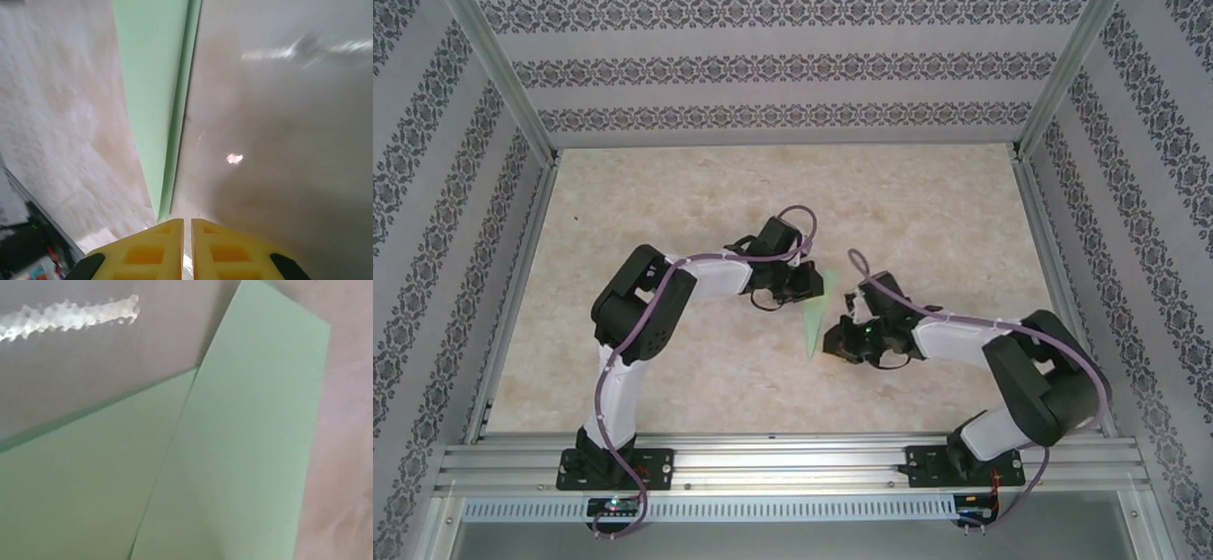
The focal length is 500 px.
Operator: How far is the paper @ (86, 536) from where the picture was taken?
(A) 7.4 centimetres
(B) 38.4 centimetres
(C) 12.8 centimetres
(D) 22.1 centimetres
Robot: (A) 7.4 centimetres
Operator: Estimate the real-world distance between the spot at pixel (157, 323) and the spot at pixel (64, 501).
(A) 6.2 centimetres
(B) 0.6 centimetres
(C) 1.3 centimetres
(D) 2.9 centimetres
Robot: (D) 2.9 centimetres
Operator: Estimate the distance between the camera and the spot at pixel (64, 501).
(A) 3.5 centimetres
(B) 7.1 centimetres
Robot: (B) 7.1 centimetres
